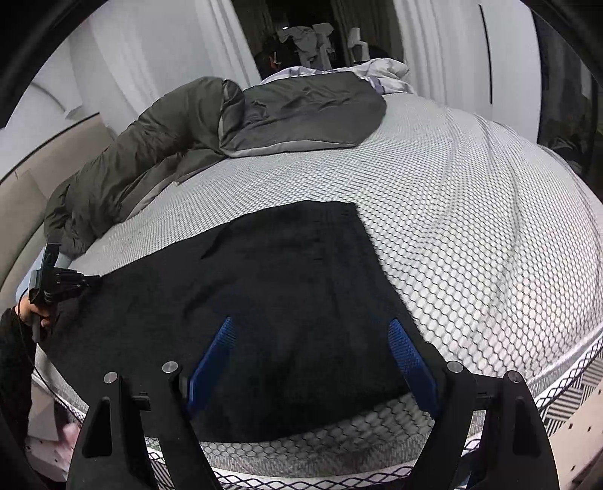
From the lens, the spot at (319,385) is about 13.5 centimetres away.
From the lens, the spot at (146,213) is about 62.1 centimetres away.
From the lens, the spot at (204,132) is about 66.9 centimetres away.
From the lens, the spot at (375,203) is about 28.7 centimetres away.
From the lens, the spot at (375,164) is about 36.2 centimetres away.
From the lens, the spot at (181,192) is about 61.5 centimetres away.
